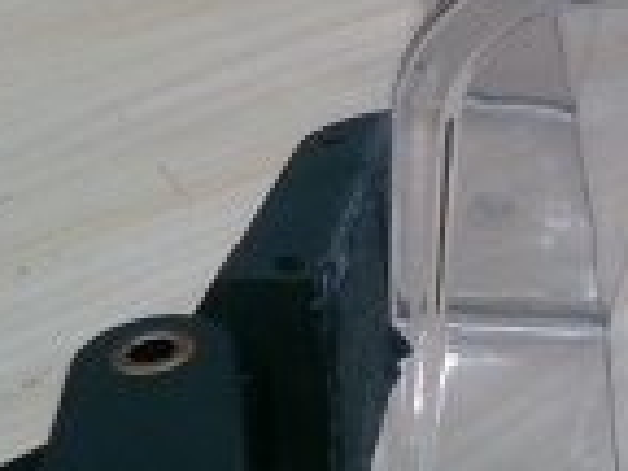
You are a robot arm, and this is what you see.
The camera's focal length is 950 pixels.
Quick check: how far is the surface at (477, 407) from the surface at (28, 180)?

0.136 meters

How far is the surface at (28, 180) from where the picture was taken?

0.270 meters

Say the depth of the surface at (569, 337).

0.216 meters

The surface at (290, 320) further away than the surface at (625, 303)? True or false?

false

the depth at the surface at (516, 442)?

0.199 meters

